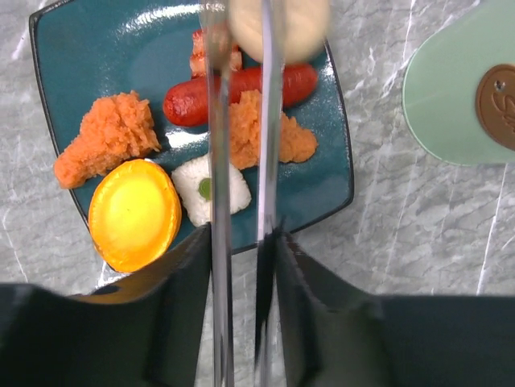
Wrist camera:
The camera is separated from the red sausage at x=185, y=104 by 18 centimeters.
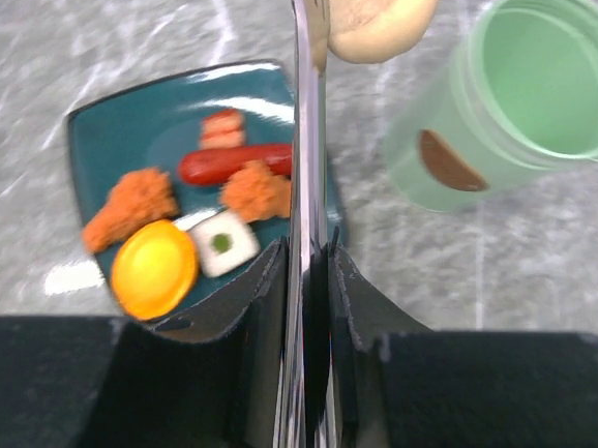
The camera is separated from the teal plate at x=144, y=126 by 31 centimeters.
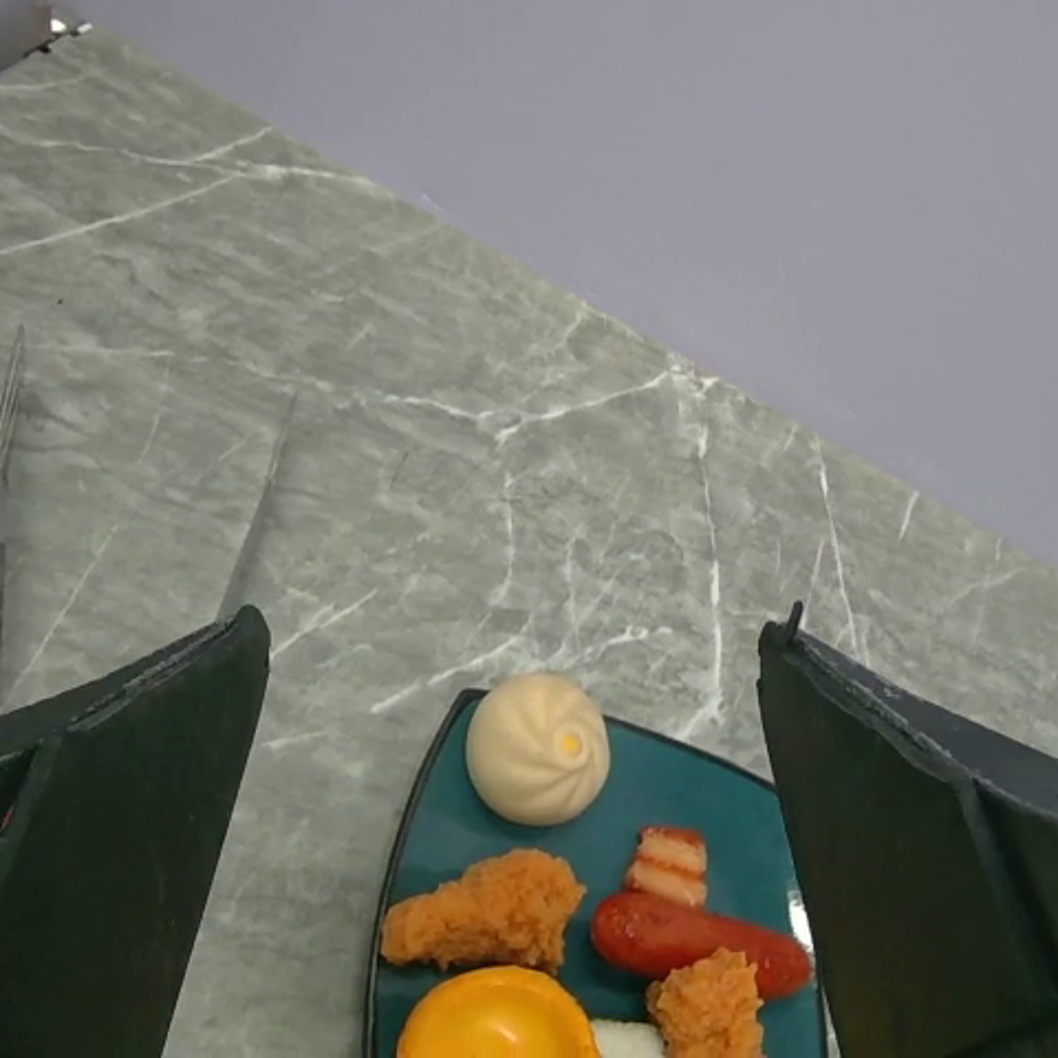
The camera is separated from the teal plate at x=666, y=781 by 38 centimeters.
